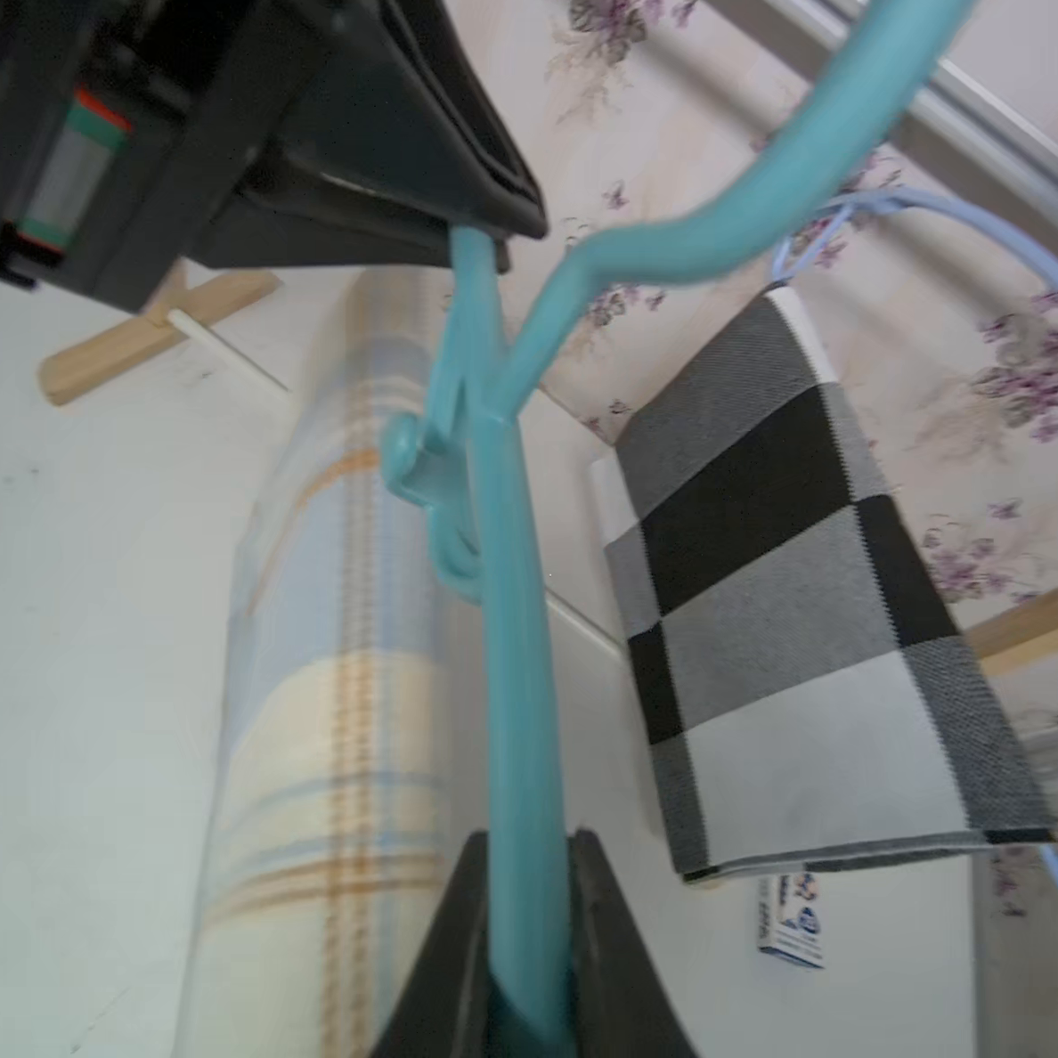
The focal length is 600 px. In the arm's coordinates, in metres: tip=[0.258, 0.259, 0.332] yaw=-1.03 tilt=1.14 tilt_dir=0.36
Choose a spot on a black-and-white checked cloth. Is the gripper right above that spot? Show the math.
Black-and-white checked cloth: at (833, 740)
Spot straight below the gripper: (307, 960)
Error right in the image ≈ 0.222 m
Error up in the image ≈ 0.086 m
Image right, in the arm's axes = (cos(yaw), sin(yaw)) = (cos(-1.03), sin(-1.03)) = (0.515, -0.857)
Image up, in the arm's axes = (-sin(yaw), cos(yaw)) = (0.857, 0.515)
Move = error right * image right + error up * image up = 0.222 * (0.515, -0.857) + 0.086 * (0.857, 0.515) = (0.188, -0.146) m
Goal = tip + move = (0.258, 0.259) + (0.188, -0.146) = (0.446, 0.113) m
Distance to move = sqrt(0.188^2 + (-0.146)^2) = 0.238 m
Lined up (within 0.02 m)? 0.238 >= 0.02, so no
